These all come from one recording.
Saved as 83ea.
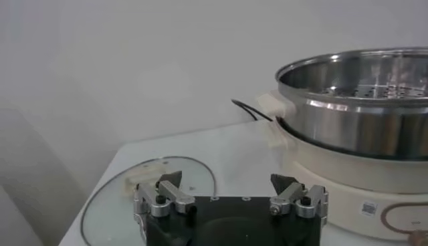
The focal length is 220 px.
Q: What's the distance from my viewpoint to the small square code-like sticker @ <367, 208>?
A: Somewhere near 29.0cm.
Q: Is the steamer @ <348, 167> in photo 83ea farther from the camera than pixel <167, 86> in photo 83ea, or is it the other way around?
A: Pixel <167, 86> in photo 83ea, I'd say.
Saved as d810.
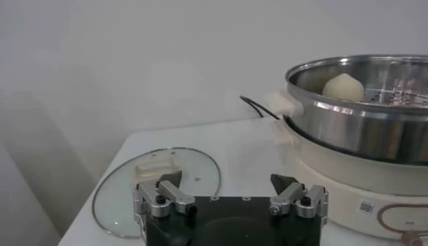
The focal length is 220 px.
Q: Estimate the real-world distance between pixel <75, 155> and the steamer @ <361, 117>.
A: The distance is about 87.5cm.
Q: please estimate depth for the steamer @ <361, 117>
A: Approximately 26.2cm.
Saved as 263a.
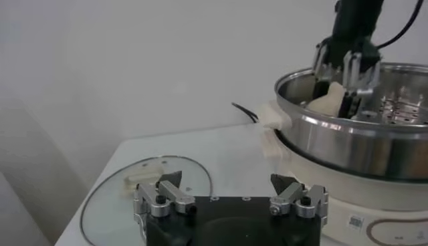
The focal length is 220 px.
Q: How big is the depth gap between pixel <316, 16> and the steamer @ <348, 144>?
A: Roughly 34.2cm.
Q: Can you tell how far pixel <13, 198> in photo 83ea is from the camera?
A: I'd say 79.3cm.
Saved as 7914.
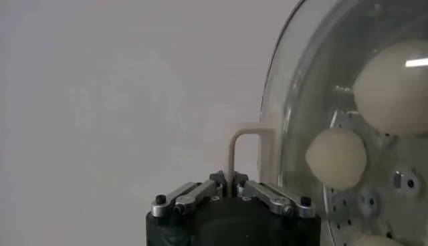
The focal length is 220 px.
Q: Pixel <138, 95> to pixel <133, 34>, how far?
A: Roughly 13.3cm in a straight line.
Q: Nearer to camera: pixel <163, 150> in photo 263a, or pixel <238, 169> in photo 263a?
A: It looks like pixel <238, 169> in photo 263a is nearer.
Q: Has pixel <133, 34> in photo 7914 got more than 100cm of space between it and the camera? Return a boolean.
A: False
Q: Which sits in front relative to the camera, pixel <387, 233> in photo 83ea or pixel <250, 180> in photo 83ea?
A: I'd say pixel <387, 233> in photo 83ea.
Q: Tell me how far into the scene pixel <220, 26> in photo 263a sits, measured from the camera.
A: Roughly 60.6cm from the viewpoint.
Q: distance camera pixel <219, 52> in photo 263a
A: The depth is 63.7cm.
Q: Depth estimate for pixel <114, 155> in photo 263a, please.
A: Roughly 66.9cm.
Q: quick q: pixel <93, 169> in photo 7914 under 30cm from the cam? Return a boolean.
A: False
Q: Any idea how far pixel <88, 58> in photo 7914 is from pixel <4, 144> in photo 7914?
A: Straight line: 30.1cm.
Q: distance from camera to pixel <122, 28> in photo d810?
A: 61.4cm.
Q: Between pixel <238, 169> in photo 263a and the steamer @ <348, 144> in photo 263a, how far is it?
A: Roughly 31.6cm.
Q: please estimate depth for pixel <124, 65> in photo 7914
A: Somewhere near 49.0cm.
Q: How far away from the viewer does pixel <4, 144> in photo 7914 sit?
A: Estimated at 52.6cm.
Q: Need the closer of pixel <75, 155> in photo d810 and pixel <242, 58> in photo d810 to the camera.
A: Pixel <242, 58> in photo d810 is nearer.
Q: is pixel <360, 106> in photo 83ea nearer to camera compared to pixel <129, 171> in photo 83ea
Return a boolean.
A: True
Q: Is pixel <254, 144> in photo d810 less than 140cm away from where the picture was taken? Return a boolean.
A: True
